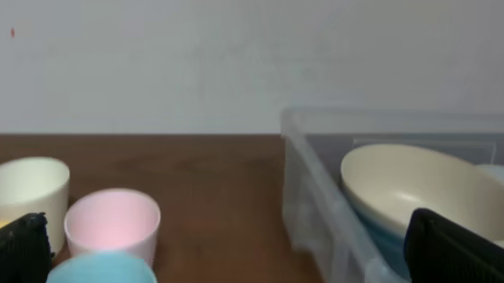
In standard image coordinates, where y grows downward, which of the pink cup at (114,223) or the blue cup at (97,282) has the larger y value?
the blue cup

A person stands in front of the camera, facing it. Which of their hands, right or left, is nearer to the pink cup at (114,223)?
right

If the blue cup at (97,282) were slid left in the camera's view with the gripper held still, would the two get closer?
no

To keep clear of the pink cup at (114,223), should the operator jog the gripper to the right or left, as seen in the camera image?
right

